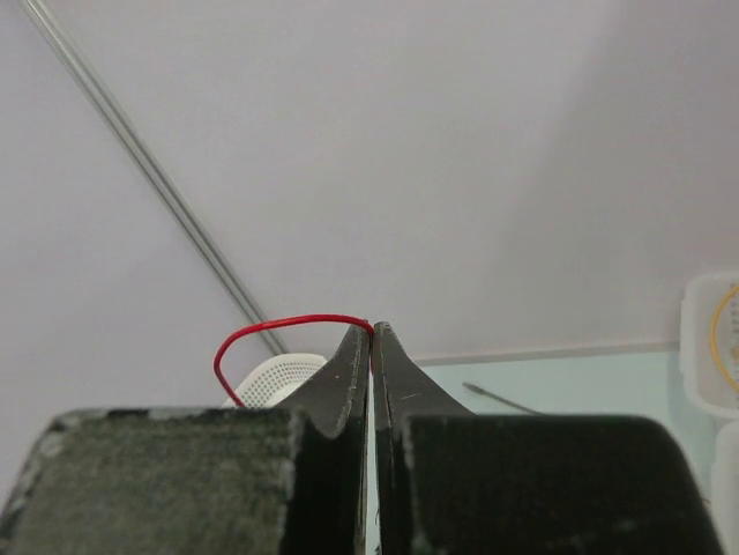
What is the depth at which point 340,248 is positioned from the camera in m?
0.871

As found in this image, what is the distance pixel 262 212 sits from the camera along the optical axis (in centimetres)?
89.1

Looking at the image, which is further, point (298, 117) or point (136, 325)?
point (136, 325)

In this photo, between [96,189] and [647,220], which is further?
[96,189]

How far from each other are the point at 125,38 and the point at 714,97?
891mm

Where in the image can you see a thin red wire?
[266,326]

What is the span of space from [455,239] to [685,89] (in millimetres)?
366

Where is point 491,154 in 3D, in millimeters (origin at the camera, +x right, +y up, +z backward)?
(170, 183, -655)

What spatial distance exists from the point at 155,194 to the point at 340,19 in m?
0.550

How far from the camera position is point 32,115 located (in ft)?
2.529

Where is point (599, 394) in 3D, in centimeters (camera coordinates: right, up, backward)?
(34.7, -17.6, -69.0)

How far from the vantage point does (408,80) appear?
63.7 centimetres

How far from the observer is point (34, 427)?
0.710 meters

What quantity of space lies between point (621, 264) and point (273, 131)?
602 mm

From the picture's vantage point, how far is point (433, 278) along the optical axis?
32.63 inches

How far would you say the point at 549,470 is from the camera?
3.1 cm

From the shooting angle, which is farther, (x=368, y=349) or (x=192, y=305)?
(x=192, y=305)

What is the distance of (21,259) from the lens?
727 mm
